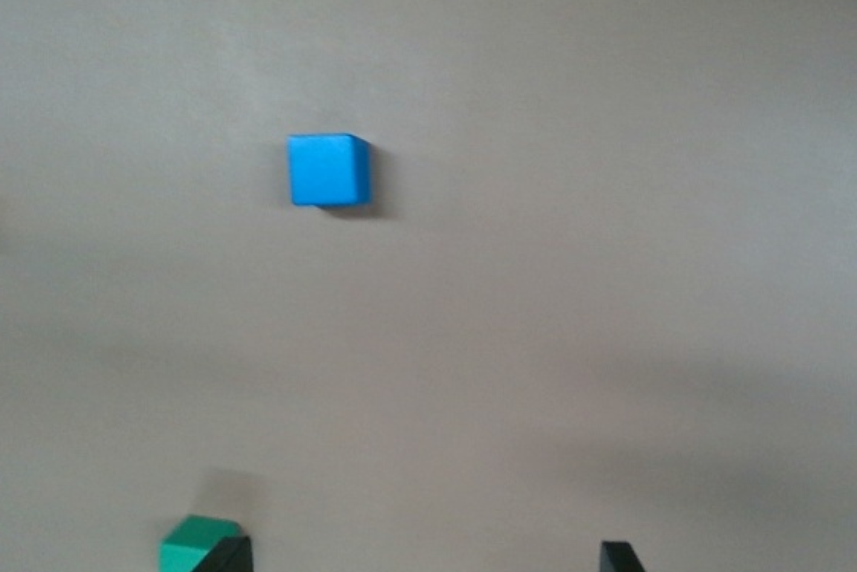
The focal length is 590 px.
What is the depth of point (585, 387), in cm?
50.2
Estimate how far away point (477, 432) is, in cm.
51.7
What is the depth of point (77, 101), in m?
0.473
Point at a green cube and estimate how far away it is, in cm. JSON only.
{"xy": [197, 536], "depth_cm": 53.1}
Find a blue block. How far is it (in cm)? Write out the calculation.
Location: (326, 162)
Endpoints: (289, 169), (370, 169)
Span in the image = 370 - 289 = 81 px
True span ~ 6.0 cm
Depth = focal length * true span / span in the image = 590 * 6.0 / 81 = 43.7 cm
